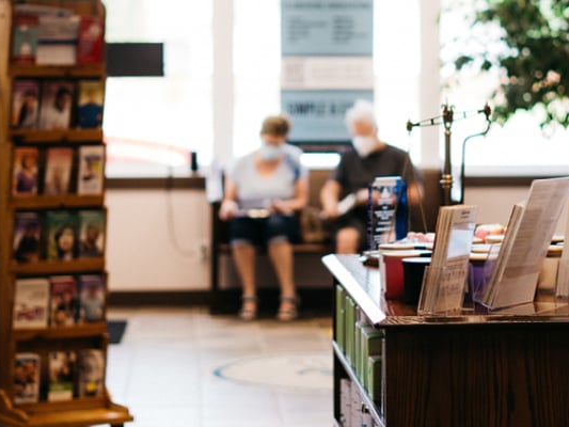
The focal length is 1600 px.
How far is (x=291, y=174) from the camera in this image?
10.0 meters

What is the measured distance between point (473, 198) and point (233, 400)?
3626 millimetres

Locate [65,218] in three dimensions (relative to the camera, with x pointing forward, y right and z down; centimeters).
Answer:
(600, -81, 2)

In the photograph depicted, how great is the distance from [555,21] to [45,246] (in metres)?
5.08

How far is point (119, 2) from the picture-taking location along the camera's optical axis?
33.8 ft

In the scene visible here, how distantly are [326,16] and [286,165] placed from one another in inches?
43.6

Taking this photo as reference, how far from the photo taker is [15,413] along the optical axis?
6.10 meters

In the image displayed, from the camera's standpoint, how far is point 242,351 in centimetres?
871

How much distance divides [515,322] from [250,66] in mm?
6637

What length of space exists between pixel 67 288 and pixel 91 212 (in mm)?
309

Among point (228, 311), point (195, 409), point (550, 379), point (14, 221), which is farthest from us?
point (228, 311)

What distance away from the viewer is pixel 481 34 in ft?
33.5

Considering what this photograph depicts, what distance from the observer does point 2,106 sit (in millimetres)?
5872

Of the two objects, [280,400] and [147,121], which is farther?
[147,121]

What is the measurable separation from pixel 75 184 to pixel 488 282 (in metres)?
2.22

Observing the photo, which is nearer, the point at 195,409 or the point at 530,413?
the point at 530,413

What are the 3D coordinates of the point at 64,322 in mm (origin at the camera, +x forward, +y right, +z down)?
(6114, -831, 414)

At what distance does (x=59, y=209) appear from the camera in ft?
19.9

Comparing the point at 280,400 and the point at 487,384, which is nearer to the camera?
the point at 487,384

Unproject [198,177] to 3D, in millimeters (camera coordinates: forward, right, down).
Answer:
(10442, -560, -232)

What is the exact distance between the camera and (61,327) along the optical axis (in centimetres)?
610

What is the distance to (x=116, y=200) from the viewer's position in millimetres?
10434

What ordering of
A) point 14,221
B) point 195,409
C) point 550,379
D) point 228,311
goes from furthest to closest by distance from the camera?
1. point 228,311
2. point 195,409
3. point 14,221
4. point 550,379
